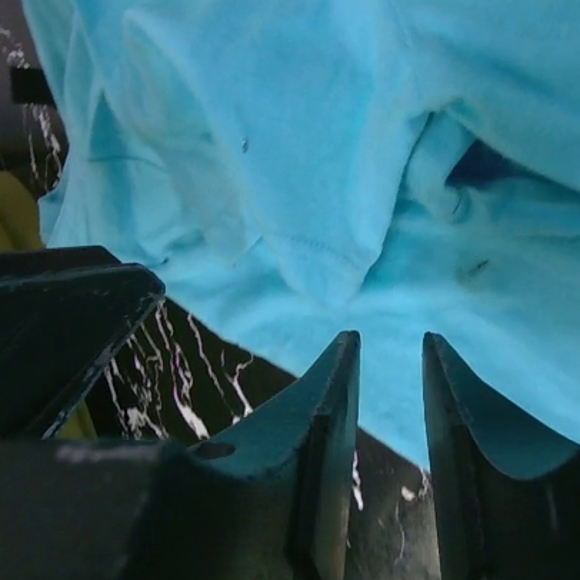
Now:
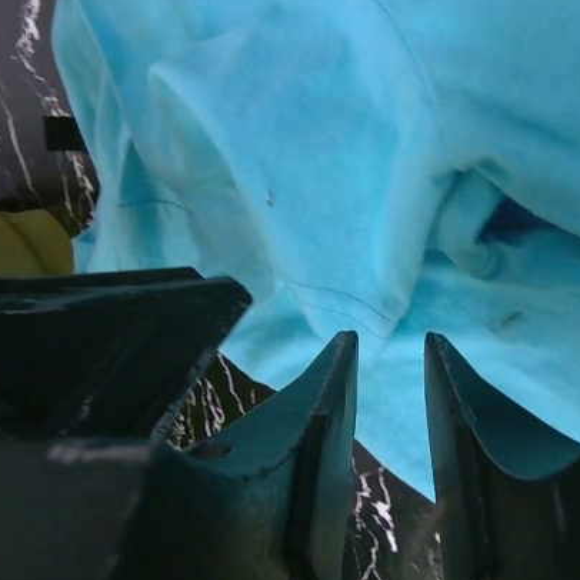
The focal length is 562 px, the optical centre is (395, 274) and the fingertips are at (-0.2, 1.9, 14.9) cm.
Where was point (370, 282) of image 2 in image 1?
[343, 232]
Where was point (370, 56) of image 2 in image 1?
[347, 1]
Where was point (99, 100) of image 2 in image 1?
[69, 51]
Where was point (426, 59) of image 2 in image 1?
[402, 3]
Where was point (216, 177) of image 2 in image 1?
[191, 129]
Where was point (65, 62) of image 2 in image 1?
[33, 10]
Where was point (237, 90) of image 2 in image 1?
[214, 35]
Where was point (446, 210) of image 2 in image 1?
[418, 155]
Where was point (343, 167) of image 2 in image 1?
[318, 114]
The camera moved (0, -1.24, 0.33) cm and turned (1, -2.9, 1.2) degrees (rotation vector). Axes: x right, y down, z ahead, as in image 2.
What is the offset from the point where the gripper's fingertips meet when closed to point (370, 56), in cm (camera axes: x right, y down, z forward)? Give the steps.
In image 1: (347, 1)
Lens distortion: small
With the camera's turn undone = (347, 1) rotated by (-1, 2.9, -1.2) degrees = (370, 15)
Disparity in y = 15 - 56 = -41 px
Pixels from centre = 15 - 274 = -259 px
Depth = (focal length * move down - pixels from centre * move ahead) / disparity = (562 * (-1.24) - (-259) * 0.33) / (-41) = (-696.88 - (-85.47)) / (-41) = -611.41 / (-41) = 14.9 cm
Right of the camera = (x - centre x) * depth / focal length = (370 - 395) * 14.9 / 562 = -0.7 cm
Down from the camera = (y - centre y) * depth / focal length = (56 - 274) * 14.9 / 562 = -5.8 cm
Offset = (right, down, depth) - fingertips = (-0.7, -5.8, 14.9) - (-0.2, 1.9, 14.9) = (-0.5, -7.7, 0.0) cm
Would the fingertips close on that exact spot? no
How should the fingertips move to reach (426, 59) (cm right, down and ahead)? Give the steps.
In image 1: (402, 3)
Lens distortion: small
With the camera's turn undone = (402, 3) rotated by (-1, 2.9, -1.2) degrees = (425, 14)
Disparity in y = 14 - 59 = -45 px
Pixels from centre = 14 - 274 = -260 px
Depth = (focal length * move down - pixels from centre * move ahead) / disparity = (562 * (-1.24) - (-260) * 0.33) / (-45) = (-696.88 - (-85.8)) / (-45) = -611.08 / (-45) = 13.6 cm
Right of the camera = (x - centre x) * depth / focal length = (426 - 395) * 13.6 / 562 = 0.8 cm
Down from the camera = (y - centre y) * depth / focal length = (59 - 274) * 13.6 / 562 = -5.2 cm
Offset = (right, down, depth) - fingertips = (0.8, -5.2, 13.6) - (-0.2, 1.9, 14.9) = (1.0, -7.1, -1.3) cm
Would the fingertips close on that exact spot? no
